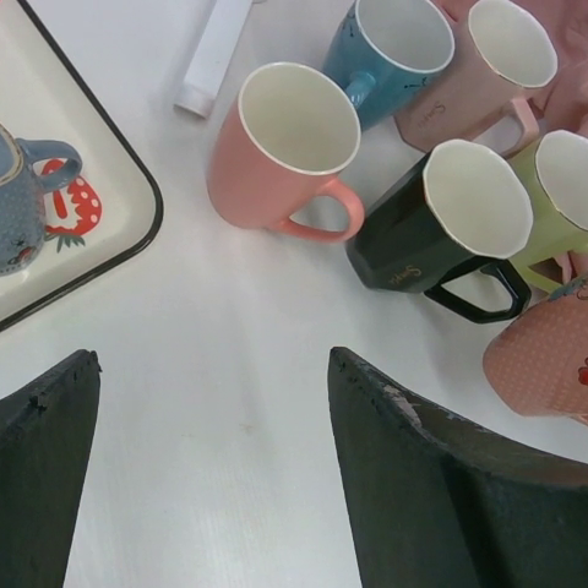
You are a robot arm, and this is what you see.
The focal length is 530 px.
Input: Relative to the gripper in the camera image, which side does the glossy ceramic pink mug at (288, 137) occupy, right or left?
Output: right
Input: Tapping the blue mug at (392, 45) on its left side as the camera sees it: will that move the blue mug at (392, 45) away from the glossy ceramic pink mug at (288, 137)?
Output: yes
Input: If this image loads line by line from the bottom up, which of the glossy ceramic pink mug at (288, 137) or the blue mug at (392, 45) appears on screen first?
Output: the glossy ceramic pink mug
